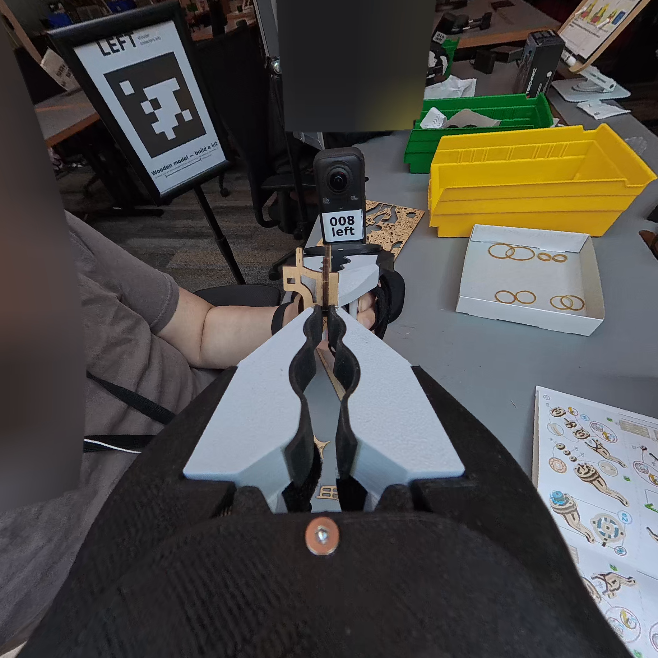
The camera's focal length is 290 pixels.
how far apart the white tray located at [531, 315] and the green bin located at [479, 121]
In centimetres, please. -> about 51.6 cm
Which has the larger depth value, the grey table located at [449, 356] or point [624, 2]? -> point [624, 2]
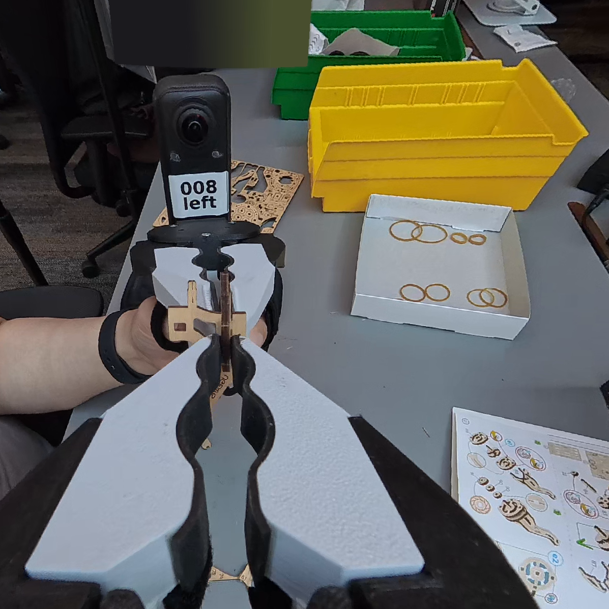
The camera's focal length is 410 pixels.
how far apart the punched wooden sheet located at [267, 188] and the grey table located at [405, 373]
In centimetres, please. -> about 35.1 cm
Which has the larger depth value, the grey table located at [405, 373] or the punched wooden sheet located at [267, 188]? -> the punched wooden sheet
